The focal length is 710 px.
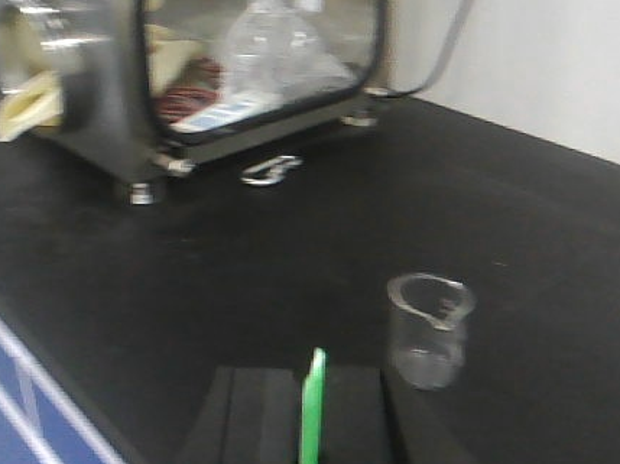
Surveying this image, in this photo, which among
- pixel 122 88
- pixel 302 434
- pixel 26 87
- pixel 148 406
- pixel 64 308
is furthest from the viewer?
pixel 26 87

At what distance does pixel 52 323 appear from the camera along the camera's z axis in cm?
61.3

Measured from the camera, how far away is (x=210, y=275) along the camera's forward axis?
0.682 metres

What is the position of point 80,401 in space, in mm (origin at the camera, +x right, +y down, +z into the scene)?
(-173, 127, 538)

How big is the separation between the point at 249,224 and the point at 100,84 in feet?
0.703

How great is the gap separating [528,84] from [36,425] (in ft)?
2.539

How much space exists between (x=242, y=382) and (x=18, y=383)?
73.6cm

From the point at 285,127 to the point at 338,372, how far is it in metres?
0.815

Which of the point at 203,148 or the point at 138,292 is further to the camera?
the point at 203,148

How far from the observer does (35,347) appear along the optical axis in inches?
23.30

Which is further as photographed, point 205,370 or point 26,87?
point 26,87

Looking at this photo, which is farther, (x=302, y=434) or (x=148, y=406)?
(x=148, y=406)

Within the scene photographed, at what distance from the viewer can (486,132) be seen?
103.8 cm

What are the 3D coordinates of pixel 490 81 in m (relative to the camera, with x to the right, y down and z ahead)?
(0.268, -0.224, 1.063)

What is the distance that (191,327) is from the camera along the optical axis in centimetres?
61.0

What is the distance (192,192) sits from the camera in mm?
834

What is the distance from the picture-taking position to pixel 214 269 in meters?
0.690

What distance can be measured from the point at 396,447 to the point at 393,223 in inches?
27.45

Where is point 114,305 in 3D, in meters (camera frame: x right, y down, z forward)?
(-0.173, 0.066, 0.635)

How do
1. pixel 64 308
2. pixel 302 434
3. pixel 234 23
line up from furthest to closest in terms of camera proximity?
pixel 234 23, pixel 64 308, pixel 302 434

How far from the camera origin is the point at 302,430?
0.329 feet

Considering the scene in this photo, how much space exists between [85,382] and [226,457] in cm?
49.2

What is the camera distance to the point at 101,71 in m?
0.737
